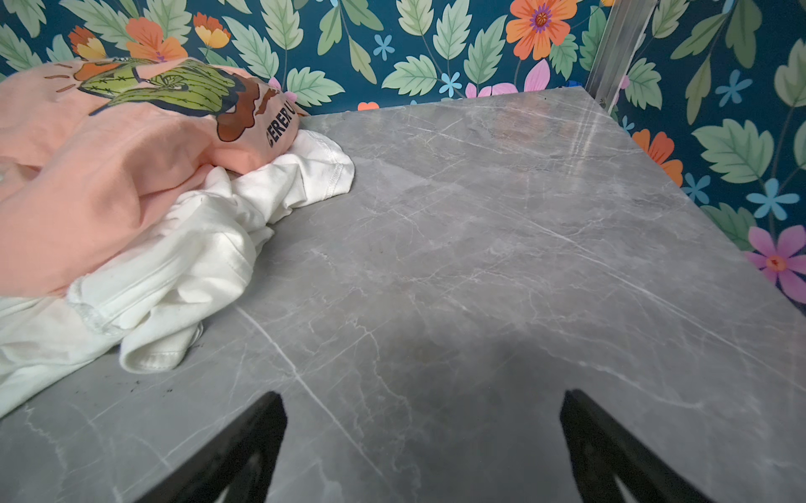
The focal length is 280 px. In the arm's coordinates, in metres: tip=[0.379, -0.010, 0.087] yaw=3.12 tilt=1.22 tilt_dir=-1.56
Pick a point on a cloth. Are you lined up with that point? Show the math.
Cloth: at (138, 304)
Going straight down, the gripper lands at: (429, 447)
Gap right in the image: about -0.172 m
Gap up in the image: about 0.064 m
Image right, in the arm's axes = (cos(yaw), sin(yaw)) = (cos(3.12), sin(3.12)) = (-1.000, 0.022)
Image up, in the arm's axes = (-sin(yaw), cos(yaw)) = (-0.022, -1.000)
Move = gap right * image right + gap up * image up = -0.172 * (-1.000, 0.022) + 0.064 * (-0.022, -1.000) = (0.171, -0.068) m
Target = tip + move = (0.379, -0.010) + (0.171, -0.068) = (0.550, -0.078) m
Distance to move = sqrt(0.171^2 + (-0.068)^2) = 0.184 m
Lined up (within 0.02 m)? 0.184 >= 0.02, so no
